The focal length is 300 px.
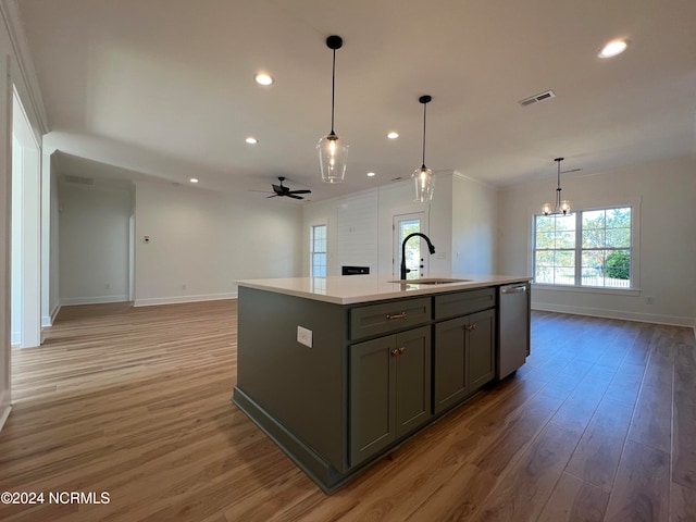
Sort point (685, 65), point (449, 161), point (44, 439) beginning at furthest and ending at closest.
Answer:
point (449, 161), point (685, 65), point (44, 439)

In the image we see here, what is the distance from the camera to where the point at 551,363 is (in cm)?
314

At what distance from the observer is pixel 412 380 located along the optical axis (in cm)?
175

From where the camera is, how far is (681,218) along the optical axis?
4805mm

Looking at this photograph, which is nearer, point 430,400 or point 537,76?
point 430,400

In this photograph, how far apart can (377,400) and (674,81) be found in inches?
147

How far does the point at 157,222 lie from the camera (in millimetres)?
6762

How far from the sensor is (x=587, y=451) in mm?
1726

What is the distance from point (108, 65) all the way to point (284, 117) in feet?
5.18

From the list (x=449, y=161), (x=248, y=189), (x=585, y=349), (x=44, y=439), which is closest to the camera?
(x=44, y=439)

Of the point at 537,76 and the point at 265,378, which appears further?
the point at 537,76

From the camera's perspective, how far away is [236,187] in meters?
7.09

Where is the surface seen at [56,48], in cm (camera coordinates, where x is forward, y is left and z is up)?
(232, 225, 164)

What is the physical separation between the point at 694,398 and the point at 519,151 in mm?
3447

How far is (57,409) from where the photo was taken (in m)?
2.16

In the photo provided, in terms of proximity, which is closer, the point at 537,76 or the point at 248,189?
the point at 537,76

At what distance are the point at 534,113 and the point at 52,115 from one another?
544cm

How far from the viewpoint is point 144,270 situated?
21.7 feet

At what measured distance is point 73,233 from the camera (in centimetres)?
674

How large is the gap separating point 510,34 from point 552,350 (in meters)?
3.29

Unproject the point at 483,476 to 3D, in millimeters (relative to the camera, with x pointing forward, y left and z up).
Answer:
(1529, -687, -1095)

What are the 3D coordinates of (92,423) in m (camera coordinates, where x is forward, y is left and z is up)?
(1.99, 1.69, -1.07)

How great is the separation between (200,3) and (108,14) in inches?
26.4
